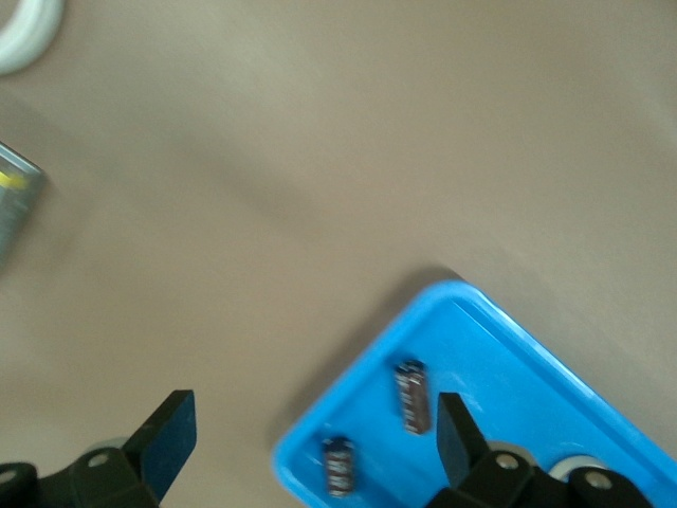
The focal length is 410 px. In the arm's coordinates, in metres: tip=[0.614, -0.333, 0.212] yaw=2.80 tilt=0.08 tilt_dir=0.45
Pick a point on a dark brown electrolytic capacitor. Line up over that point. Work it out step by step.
Dark brown electrolytic capacitor: pixel (409, 373)
Going straight down, the gripper lands at: (344, 291)
Offset right in the picture ≈ 0.058 m
Offset up in the picture ≈ -0.071 m
Picture right, in the arm's axes = (cos(yaw), sin(yaw)) = (cos(2.80), sin(2.80)) = (-0.942, 0.335)
Picture up, in the arm's axes = (-sin(yaw), cos(yaw)) = (-0.335, -0.942)
Move = offset right × picture right + offset up × picture up = 0.058 × (-0.942, 0.335) + (-0.071) × (-0.335, -0.942) = (-0.031, 0.086) m
Goal = tip + move = (0.614, -0.333) + (-0.031, 0.086) = (0.583, -0.247) m
Distance to move = √((-0.031)² + 0.086²) = 0.091 m
Lined up before the move (within 0.02 m)? 0.091 ≥ 0.02, so no
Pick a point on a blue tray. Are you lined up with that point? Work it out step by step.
Blue tray: pixel (525, 399)
Going straight down, the gripper lands at: (344, 291)
Offset right in the picture ≈ 0.168 m
Offset up in the picture ≈ -0.105 m
Picture right, in the arm's axes = (cos(yaw), sin(yaw)) = (cos(2.80), sin(2.80)) = (-0.942, 0.335)
Picture up, in the arm's axes = (-sin(yaw), cos(yaw)) = (-0.335, -0.942)
Move = offset right × picture right + offset up × picture up = 0.168 × (-0.942, 0.335) + (-0.105) × (-0.335, -0.942) = (-0.123, 0.155) m
Goal = tip + move = (0.614, -0.333) + (-0.123, 0.155) = (0.491, -0.178) m
Distance to move = √((-0.123)² + 0.155²) = 0.198 m
Lined up (within 0.02 m)? 0.198 ≥ 0.02, so no
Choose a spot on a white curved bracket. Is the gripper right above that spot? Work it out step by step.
White curved bracket: pixel (29, 32)
Going straight down, the gripper lands at: (344, 291)
Offset right in the picture ≈ -0.270 m
Offset up in the picture ≈ 0.234 m
Picture right, in the arm's axes = (cos(yaw), sin(yaw)) = (cos(2.80), sin(2.80)) = (-0.942, 0.335)
Picture up, in the arm's axes = (-sin(yaw), cos(yaw)) = (-0.335, -0.942)
Move = offset right × picture right + offset up × picture up = -0.270 × (-0.942, 0.335) + 0.234 × (-0.335, -0.942) = (0.176, -0.311) m
Goal = tip + move = (0.614, -0.333) + (0.176, -0.311) = (0.790, -0.644) m
Distance to move = √(0.176² + (-0.311)²) = 0.357 m
Lined up (within 0.02 m)? 0.357 ≥ 0.02, so no
